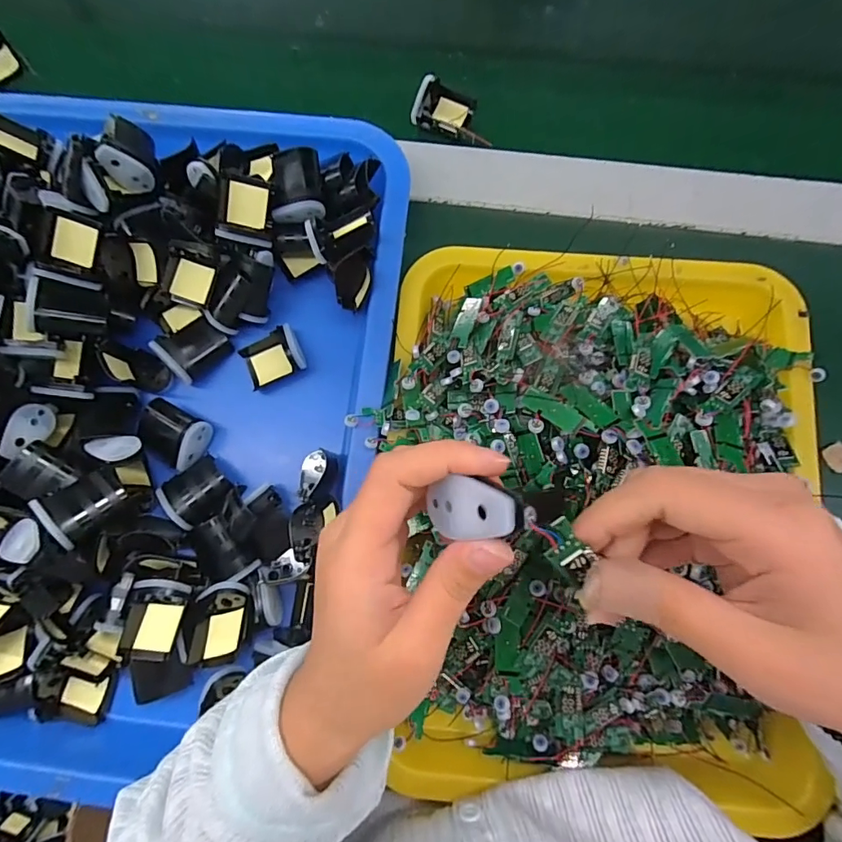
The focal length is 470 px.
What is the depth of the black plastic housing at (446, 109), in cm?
37.1
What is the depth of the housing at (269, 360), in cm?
32.7
